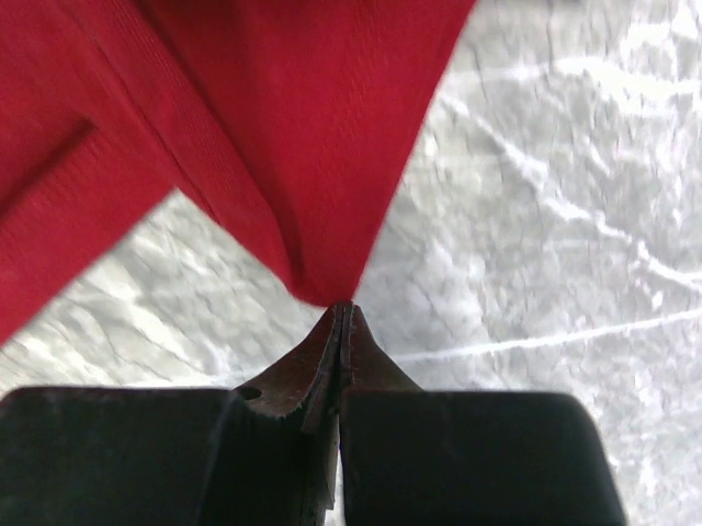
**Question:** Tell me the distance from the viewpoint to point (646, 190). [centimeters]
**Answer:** That's 15 cm.

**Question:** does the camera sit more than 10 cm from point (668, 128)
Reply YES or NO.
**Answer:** YES

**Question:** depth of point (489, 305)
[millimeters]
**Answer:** Somewhere near 168 mm.

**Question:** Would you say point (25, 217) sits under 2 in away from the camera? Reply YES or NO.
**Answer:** NO

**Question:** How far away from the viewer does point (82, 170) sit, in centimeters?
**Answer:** Point (82, 170) sits about 12 cm away.

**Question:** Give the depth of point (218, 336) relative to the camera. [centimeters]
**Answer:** 16 cm, roughly.

